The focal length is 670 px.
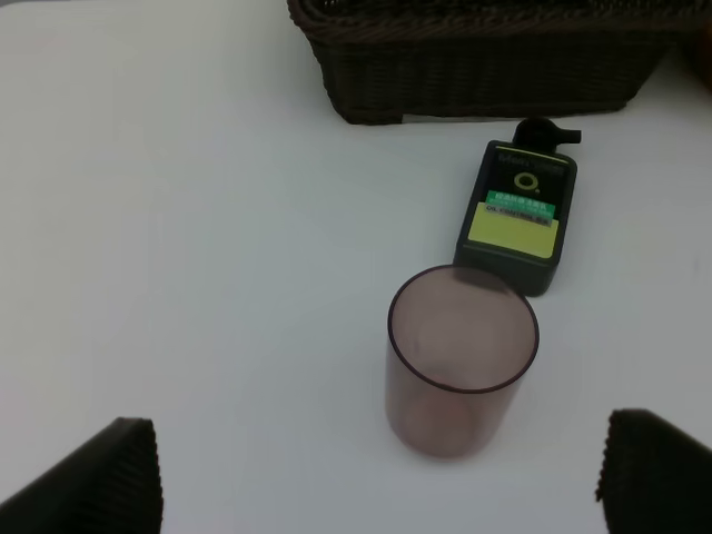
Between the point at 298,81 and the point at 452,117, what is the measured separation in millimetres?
132

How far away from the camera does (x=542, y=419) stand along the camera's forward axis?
0.392 m

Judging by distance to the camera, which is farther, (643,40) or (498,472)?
(643,40)

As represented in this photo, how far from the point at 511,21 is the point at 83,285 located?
32.9 centimetres

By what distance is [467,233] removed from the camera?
42.4cm

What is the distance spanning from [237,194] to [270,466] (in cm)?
20.5

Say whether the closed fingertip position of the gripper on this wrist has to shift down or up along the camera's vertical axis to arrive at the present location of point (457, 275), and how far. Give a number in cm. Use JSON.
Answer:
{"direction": "up", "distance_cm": 2.9}

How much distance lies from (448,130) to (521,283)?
162mm

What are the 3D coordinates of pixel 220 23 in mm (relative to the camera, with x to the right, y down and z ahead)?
(-126, -222, 608)

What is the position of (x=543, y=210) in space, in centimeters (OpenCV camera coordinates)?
(11.7, -3.9, 43.6)

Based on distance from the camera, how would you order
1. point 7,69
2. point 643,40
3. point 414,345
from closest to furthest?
1. point 414,345
2. point 643,40
3. point 7,69

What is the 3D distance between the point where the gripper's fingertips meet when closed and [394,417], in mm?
249

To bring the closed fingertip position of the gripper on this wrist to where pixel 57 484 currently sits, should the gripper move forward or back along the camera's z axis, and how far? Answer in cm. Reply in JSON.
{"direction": "back", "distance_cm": 3.0}

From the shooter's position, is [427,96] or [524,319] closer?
[524,319]

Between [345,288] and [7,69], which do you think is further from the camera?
[7,69]

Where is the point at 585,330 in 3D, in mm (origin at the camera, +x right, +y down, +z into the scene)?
(141, 37, 429)

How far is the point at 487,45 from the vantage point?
46.9 cm

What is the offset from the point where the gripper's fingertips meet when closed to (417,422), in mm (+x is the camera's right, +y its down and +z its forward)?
(25, 45, 216)

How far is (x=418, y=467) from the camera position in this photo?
0.375 m

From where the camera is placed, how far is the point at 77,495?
3.60 inches

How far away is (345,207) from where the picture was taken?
0.486m

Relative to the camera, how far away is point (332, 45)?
0.459 m

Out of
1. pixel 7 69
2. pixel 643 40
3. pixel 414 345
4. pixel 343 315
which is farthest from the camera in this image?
pixel 7 69

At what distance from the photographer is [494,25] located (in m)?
0.450

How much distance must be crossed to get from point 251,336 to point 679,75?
42.7cm

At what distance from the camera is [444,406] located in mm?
305

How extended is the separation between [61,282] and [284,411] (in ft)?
0.573
